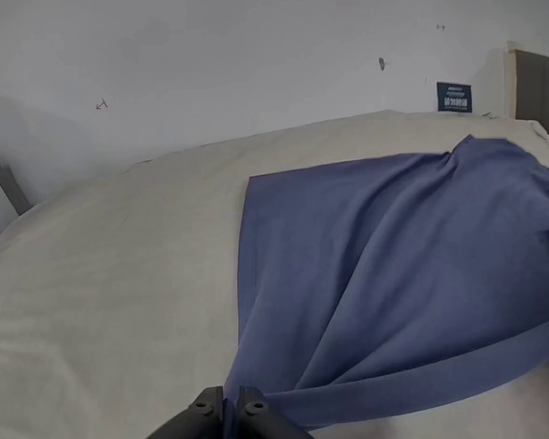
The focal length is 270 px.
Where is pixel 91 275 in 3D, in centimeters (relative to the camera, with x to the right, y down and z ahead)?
(-26.6, 7.3, 32.4)

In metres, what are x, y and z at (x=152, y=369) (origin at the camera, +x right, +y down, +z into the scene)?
(-0.105, 0.129, 0.191)

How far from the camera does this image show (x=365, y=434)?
5.17 inches

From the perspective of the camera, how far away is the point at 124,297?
10.81 inches

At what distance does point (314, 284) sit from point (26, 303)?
0.44 m

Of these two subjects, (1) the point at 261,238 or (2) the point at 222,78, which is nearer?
(1) the point at 261,238

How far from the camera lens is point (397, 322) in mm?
183

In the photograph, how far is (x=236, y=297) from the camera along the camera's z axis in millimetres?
251

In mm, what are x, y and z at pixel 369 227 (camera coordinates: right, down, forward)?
(102, 6, 282)

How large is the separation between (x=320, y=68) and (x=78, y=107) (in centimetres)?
87.4

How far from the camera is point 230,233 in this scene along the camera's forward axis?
0.35 m

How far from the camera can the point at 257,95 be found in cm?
85.7

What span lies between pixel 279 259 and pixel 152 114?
840 millimetres

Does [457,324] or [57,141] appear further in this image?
[57,141]

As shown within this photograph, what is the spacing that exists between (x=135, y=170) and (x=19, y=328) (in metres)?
0.61

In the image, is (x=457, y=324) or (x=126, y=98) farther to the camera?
(x=126, y=98)

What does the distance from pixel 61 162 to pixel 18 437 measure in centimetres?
111.4

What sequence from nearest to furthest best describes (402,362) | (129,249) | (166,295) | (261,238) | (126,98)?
(402,362) < (166,295) < (261,238) < (129,249) < (126,98)

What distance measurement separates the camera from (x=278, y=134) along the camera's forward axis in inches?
29.97

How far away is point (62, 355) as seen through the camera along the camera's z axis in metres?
0.20

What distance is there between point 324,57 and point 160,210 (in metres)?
0.73

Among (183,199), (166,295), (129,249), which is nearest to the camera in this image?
(166,295)

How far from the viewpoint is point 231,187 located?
18.97 inches
